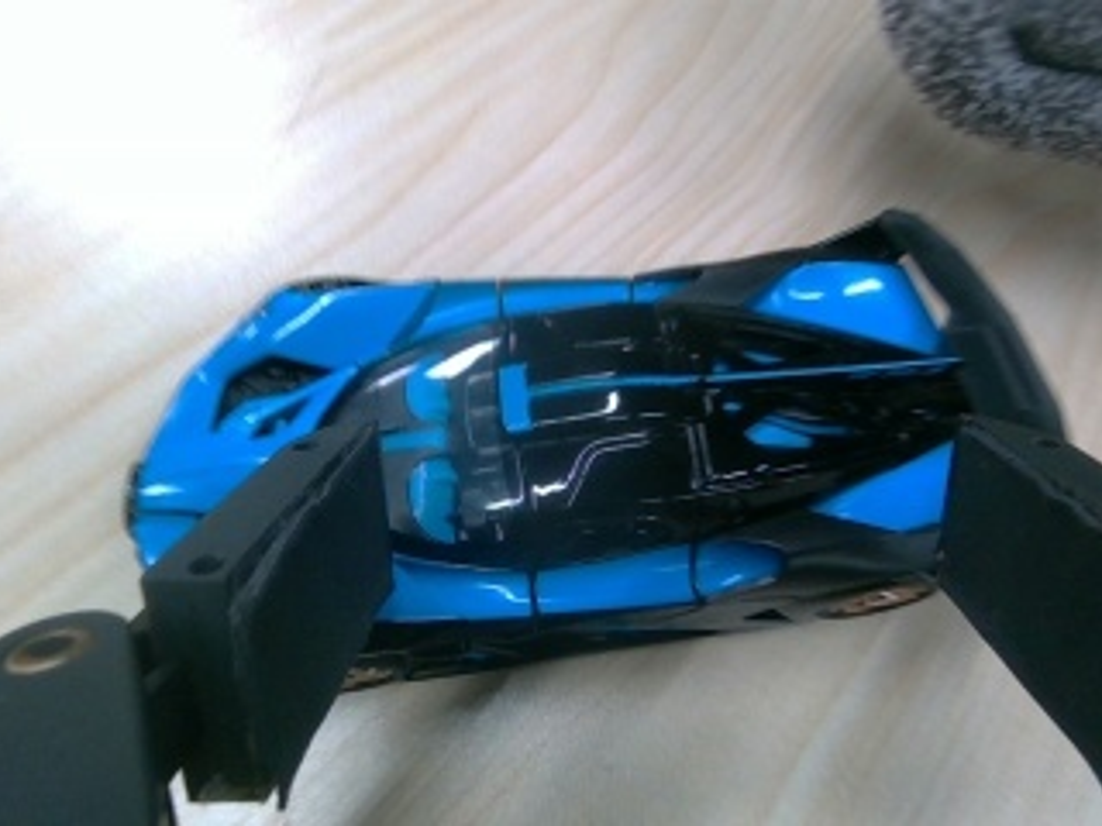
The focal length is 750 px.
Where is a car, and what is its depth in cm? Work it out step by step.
Location: (666, 435)
Edge pixels: (130, 510), (1045, 388)
Apparent span = √((1045 - 130)² + (510 - 388)²) = 923 px
True span ≈ 15.1 cm
Distance = focal length · true span / apparent span = 750 · 15.1 / 923 = 12.3 cm
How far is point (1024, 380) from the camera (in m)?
0.126
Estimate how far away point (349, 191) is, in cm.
17.3
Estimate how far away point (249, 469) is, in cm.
11.4
